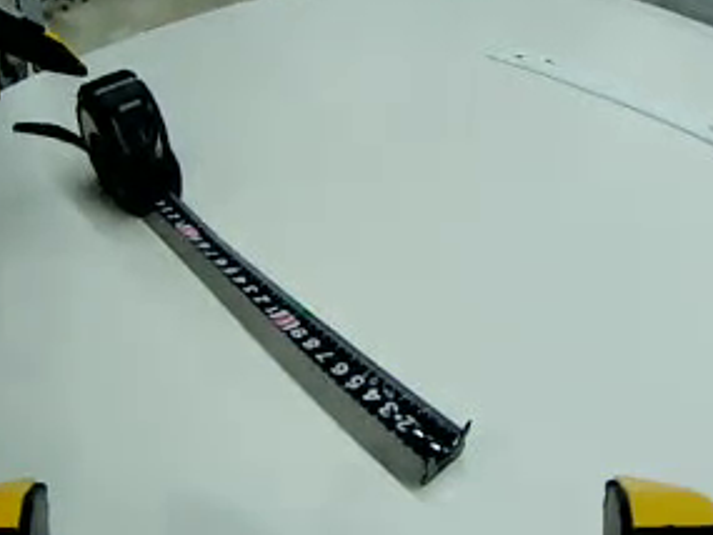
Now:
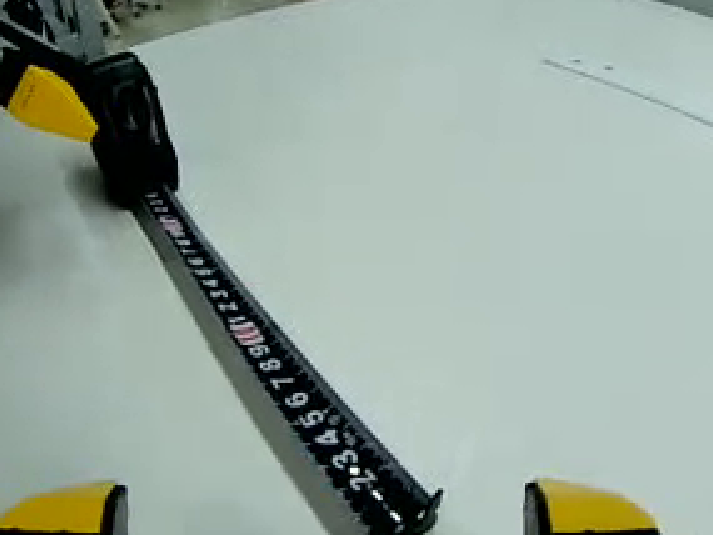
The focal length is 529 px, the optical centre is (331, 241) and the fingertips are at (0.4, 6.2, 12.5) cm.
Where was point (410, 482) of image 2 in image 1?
[443, 420]
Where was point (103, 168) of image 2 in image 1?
[103, 178]
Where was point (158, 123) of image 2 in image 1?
[162, 136]
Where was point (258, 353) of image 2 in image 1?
[299, 335]
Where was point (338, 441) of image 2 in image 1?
[381, 397]
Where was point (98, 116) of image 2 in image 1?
[106, 131]
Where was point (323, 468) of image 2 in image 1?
[374, 417]
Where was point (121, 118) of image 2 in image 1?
[131, 135]
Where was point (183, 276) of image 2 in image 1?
[212, 276]
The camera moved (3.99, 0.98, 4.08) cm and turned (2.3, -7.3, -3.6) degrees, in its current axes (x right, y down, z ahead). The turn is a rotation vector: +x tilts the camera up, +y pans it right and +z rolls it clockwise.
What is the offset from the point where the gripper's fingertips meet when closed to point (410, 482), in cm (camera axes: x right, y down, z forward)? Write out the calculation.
In image 1: (443, 420)
Lens distortion: significant, but it mostly cancels in the depth
Corrected for the turn = (443, 420) rotated by (-2.3, 7.3, 3.6) degrees = (505, 460)
Shift in x = 505 - 410 = 95 px
Pixels from centre = 505 - 331 = 174 px
Depth = (focal length × move right - pixels from centre × move ahead) / shift = (529 × 3.99 - 174 × 4.08) / 95 = (2110.71 - 709.92) / 95 = 1400.79 / 95 = 14.7 cm
Right of the camera ≈ 2.4 cm
Down from the camera ≈ 7.3 cm
From the fingertips = (right, down, depth) - fingertips = (2.4, 7.3, 14.7) - (0.4, 6.2, 12.5) = (2.0, 1.1, 2.2) cm
If I closed now, would that point be between the fingertips? no
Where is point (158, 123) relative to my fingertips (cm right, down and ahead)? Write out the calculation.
In image 1: (162, 136)
Lens distortion: small
Corrected for the turn = (162, 136) rotated by (-2.3, 7.3, 3.6) degrees = (241, 153)
Shift in x = 241 - 158 = 83 px
Pixels from centre = 241 - 331 = -90 px
Depth = (focal length × move right - pixels from centre × move ahead) / shift = (529 × 3.99 - (-90) × 4.08) / 83 = (2110.71 - (-367.2)) / 83 = 2477.91 / 83 = 29.9 cm
Right of the camera ≈ -10.3 cm
Down from the camera ≈ -7.0 cm
From the fingertips = (right, down, depth) - fingertips = (-10.3, -7.0, 29.9) - (0.4, 6.2, 12.5) = (-10.7, -13.2, 17.4) cm
If I closed now, would that point be between the fingertips? no
